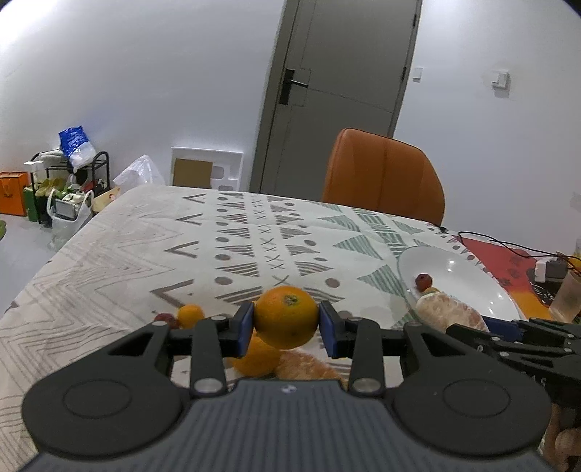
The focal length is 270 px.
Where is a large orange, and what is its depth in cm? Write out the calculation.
Pixel: (285, 312)
Edge pixels: (286, 286), (286, 349)
Apparent size = 349 − 286 = 63 px
Real size ≈ 3.3 cm
Distance from the camera = focal length × real size ÷ apparent size = 270 × 3.3 ÷ 63 = 14.1 cm
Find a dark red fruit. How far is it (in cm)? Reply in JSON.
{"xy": [422, 281], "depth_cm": 32.3}
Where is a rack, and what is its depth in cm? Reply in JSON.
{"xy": [101, 158], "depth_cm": 140.9}
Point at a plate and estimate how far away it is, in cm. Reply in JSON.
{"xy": [454, 276], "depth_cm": 36.3}
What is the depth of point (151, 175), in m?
1.40
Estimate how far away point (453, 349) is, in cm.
7.3
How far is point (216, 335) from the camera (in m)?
0.09
